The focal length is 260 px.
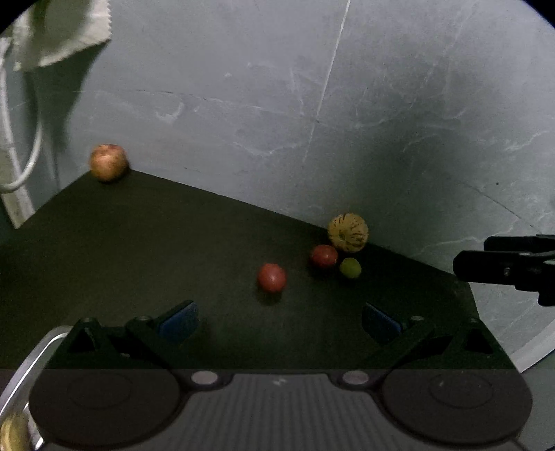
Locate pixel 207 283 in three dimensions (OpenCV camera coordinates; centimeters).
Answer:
(-7.7, 4.6, 25.8)

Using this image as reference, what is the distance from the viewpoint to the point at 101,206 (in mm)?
301

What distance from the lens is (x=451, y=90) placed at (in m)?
0.209

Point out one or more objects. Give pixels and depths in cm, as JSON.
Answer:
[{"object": "striped yellow melon", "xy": [348, 231], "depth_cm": 30.9}, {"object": "dark table", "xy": [139, 243], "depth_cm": 27.4}, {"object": "grey wall", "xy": [312, 121], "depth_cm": 28.2}, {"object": "apple", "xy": [108, 162], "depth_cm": 31.3}, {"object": "red fruit", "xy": [271, 277], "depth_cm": 25.3}, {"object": "small green fruit", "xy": [350, 268], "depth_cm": 29.0}]

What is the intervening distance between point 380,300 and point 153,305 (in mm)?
255

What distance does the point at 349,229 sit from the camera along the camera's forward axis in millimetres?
309

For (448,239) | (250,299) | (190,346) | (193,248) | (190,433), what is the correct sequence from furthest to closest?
1. (448,239)
2. (193,248)
3. (250,299)
4. (190,346)
5. (190,433)

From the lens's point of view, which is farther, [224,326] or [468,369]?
[224,326]

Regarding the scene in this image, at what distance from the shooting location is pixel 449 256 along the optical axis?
0.349 metres

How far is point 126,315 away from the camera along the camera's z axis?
20.7 cm

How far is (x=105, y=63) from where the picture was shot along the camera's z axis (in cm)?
26.1

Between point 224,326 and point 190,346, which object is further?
point 224,326

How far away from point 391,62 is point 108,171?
0.411 m

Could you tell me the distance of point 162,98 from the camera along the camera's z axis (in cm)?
29.4

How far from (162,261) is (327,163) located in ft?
0.758

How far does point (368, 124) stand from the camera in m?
0.267

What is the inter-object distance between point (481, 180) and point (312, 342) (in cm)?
30.1

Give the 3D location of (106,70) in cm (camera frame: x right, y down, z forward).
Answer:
(-27.9, -27.0, 26.8)
